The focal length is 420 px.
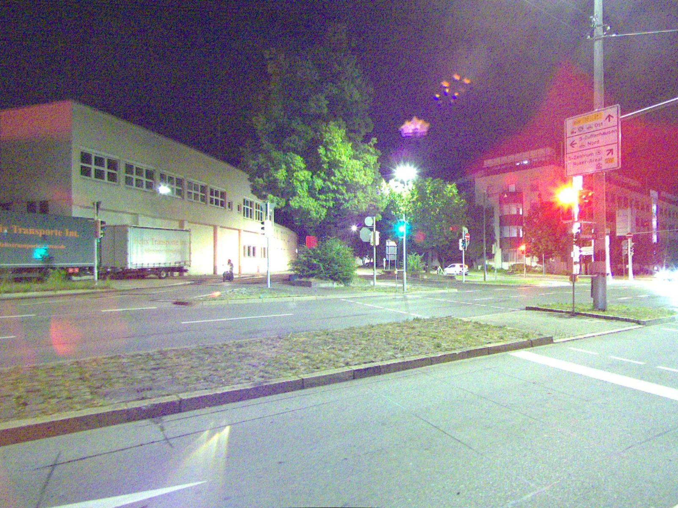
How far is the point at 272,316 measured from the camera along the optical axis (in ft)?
33.9

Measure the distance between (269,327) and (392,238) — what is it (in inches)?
1820

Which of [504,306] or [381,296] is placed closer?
[504,306]

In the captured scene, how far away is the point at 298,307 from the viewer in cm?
1219

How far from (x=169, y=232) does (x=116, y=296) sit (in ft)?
58.8

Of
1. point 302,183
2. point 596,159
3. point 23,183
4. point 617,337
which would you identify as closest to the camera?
point 617,337

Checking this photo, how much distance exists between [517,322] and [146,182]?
3991cm

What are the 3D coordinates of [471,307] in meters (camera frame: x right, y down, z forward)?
(4.11, 1.61, 13.00)

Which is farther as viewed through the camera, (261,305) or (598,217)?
(598,217)

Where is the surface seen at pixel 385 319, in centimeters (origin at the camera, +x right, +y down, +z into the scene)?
(100, 137, 905)

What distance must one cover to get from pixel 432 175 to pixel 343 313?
32.2m

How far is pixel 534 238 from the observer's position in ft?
200

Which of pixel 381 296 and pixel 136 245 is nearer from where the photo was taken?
pixel 381 296

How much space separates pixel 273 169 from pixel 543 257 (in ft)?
170

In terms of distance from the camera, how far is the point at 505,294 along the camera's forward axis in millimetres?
18352

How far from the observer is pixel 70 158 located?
2766 cm

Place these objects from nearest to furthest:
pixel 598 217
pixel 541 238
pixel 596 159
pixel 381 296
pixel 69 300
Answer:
pixel 596 159 → pixel 69 300 → pixel 381 296 → pixel 541 238 → pixel 598 217

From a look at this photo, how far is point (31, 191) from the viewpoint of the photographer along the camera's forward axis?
93.4 feet

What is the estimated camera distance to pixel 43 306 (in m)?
11.7

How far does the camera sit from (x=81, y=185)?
28.3m

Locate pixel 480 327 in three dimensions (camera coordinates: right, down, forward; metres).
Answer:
(2.69, 1.35, 7.97)

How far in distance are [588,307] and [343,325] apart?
318 inches

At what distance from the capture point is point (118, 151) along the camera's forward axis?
1230 inches
